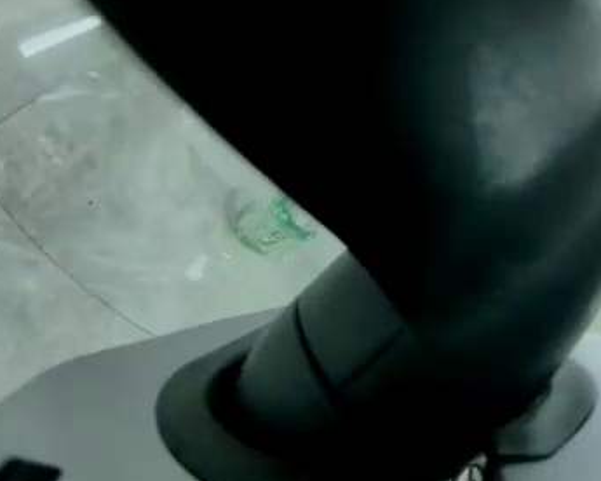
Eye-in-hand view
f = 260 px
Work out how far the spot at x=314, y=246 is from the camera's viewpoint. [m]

Approx. 0.628 meters.

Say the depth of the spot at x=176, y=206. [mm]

Approx. 465 millimeters.

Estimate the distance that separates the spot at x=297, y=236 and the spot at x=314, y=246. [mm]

Approx. 172 millimeters.

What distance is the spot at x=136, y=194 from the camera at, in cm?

Approx. 41.8 centimeters.

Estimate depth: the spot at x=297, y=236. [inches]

Approx. 18.2 inches.

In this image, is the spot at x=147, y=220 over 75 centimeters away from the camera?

No.

